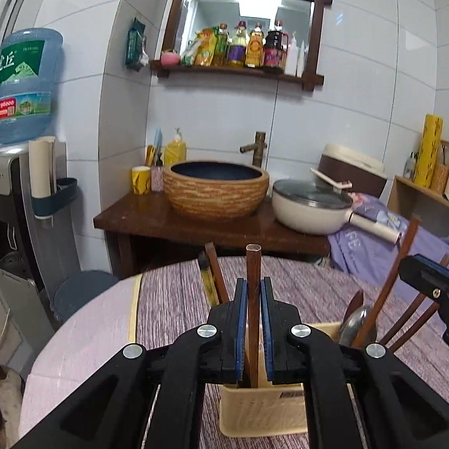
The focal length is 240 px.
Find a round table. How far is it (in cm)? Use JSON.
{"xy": [177, 296], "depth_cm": 42.8}
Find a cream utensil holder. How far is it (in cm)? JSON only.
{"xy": [267, 414], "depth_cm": 17.3}
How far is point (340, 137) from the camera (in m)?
1.058
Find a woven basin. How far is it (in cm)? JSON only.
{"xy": [216, 190], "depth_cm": 69.9}
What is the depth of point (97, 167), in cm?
68.5
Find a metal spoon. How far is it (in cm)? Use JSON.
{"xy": [354, 321], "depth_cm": 19.4}
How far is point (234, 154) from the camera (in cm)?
108.1
